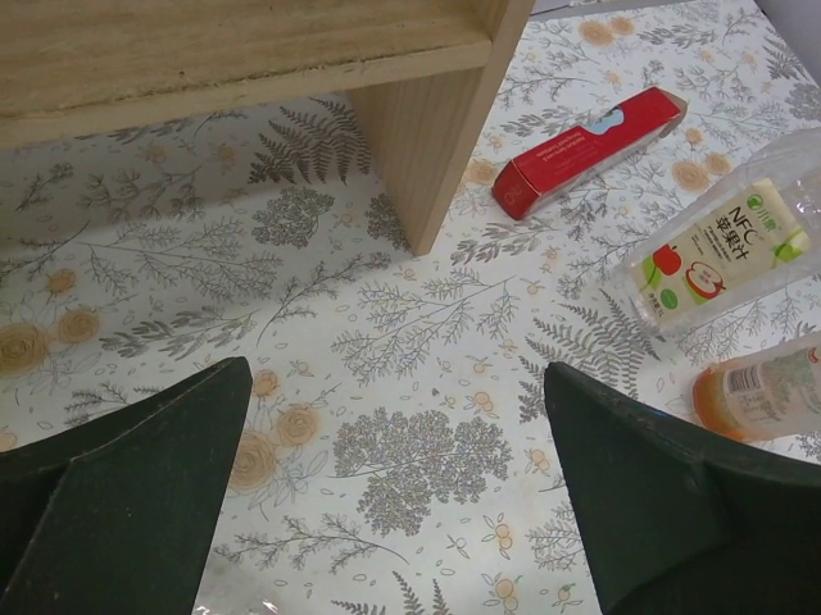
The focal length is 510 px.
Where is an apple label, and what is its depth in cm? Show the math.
Location: (751, 236)
Edge pixels: (698, 222), (737, 288)
Apparent span = sqrt((737 - 698)^2 + (288 - 222)^2) = 77 px
True span: about 5.1 cm
Distance from the camera = focal length * true span / apparent span = 510 * 5.1 / 77 = 33.8 cm
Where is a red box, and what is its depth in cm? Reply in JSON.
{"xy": [566, 160], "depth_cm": 42.9}
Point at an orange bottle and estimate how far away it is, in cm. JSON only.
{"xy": [762, 396], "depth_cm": 34.2}
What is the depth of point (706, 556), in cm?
7.1
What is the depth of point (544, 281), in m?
0.437
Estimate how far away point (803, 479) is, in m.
0.065
